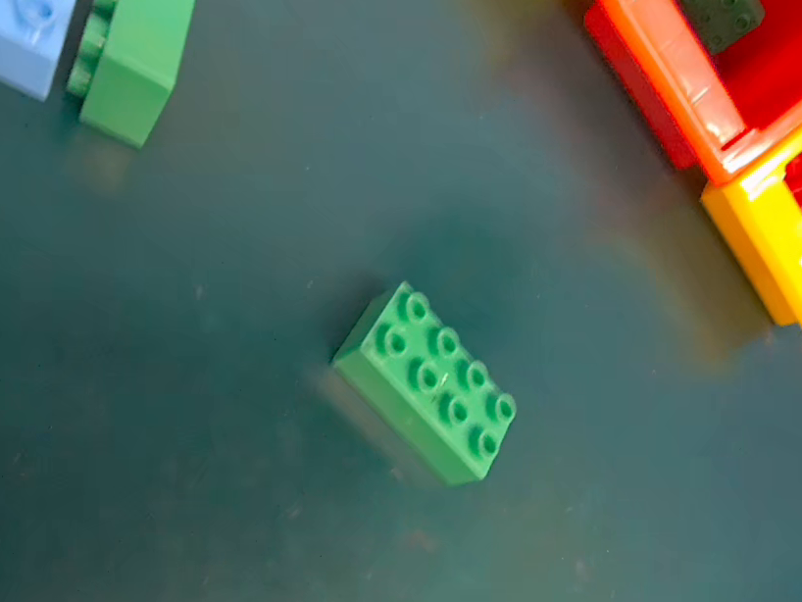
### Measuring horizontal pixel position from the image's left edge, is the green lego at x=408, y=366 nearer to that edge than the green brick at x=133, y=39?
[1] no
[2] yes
1

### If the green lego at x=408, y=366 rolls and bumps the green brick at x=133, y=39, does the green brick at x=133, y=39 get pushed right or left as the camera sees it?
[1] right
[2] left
2

